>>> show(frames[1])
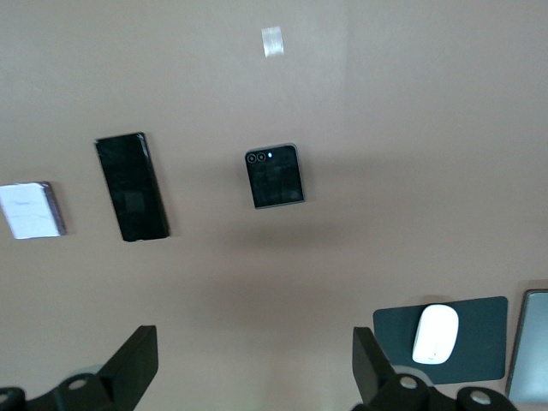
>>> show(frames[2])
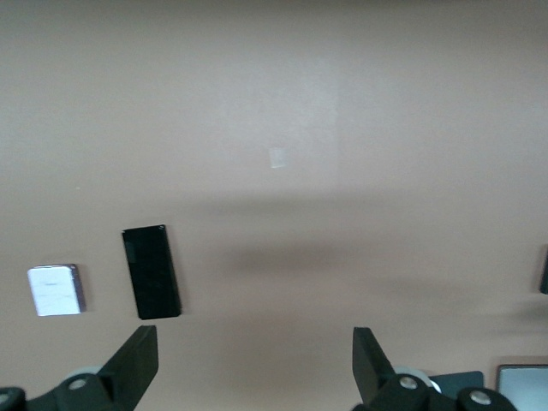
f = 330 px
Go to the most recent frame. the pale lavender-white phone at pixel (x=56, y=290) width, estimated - 0.08 m
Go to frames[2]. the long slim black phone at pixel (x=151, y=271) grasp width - 0.08 m
